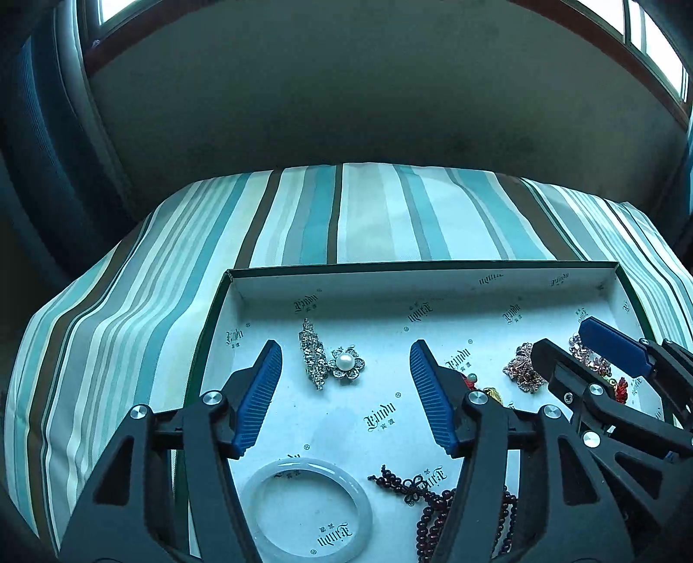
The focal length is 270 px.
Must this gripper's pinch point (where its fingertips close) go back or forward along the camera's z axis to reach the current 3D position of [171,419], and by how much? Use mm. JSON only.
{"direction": "back", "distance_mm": 64}

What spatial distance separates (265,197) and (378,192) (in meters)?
0.135

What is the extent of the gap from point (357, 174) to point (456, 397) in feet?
0.943

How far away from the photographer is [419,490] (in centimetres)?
9.9

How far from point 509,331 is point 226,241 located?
0.881ft

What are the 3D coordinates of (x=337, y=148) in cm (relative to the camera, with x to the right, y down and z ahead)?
(-2.0, -28.3, 52.1)

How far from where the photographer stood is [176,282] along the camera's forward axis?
8.74 inches

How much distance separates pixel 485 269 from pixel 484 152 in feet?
1.660

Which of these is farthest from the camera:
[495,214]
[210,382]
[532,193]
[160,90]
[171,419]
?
[160,90]

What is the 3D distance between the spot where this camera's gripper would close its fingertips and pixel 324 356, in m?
0.029

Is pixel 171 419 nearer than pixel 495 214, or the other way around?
pixel 171 419

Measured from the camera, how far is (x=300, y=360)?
156 millimetres

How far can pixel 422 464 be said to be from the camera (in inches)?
4.45

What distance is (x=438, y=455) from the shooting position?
115 mm

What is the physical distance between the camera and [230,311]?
161 mm

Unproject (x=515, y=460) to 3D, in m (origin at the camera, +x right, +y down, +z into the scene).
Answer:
(0.098, 0.104, 0.104)

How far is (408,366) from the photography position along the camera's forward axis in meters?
0.150

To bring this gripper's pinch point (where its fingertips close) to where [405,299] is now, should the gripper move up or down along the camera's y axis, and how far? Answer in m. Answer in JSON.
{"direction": "up", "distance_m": 0.023}

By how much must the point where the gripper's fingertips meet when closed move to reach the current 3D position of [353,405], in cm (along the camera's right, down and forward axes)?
(0.4, 3.5, 0.7)

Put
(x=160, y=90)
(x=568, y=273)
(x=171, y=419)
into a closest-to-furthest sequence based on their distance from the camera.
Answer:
(x=171, y=419) < (x=568, y=273) < (x=160, y=90)

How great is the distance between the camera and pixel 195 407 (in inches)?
2.64

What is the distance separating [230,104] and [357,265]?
1.656 feet

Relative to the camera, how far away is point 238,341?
0.541ft

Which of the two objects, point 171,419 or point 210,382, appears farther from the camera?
point 210,382

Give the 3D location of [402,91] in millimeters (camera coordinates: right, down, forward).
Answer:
(107, -369, 416)

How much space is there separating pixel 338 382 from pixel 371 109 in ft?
1.657

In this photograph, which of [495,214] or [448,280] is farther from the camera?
[495,214]
